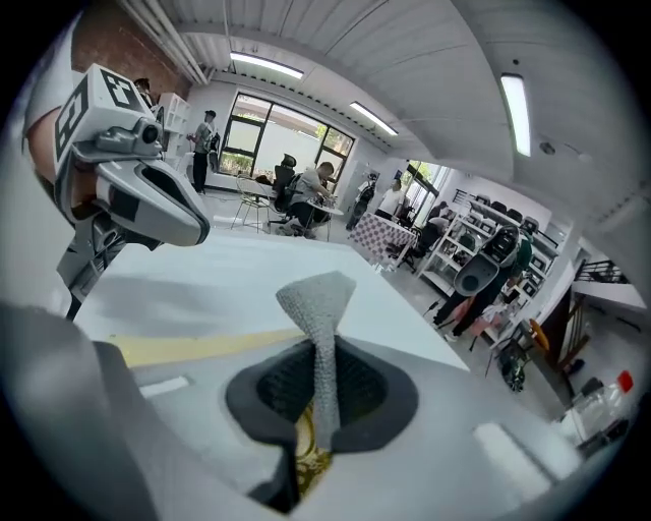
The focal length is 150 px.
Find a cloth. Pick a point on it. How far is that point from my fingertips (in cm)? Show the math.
Where the fingertips would meet: pixel (316, 330), depth ≈ 10.7 cm
Cloth: pixel (373, 232), depth ≈ 235.6 cm
Forward = object depth - fingertip depth = 235.6 - 10.7 = 224.9 cm
Right of the fingertips ≈ 76.9 cm
Down from the fingertips ≈ -46.3 cm
Straight-line distance = √(forward² + right² + down²) = √(224.9² + 76.9² + (-46.3)²) = 242.2 cm
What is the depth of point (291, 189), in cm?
215.0
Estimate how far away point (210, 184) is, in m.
3.170
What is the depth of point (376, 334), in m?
0.259
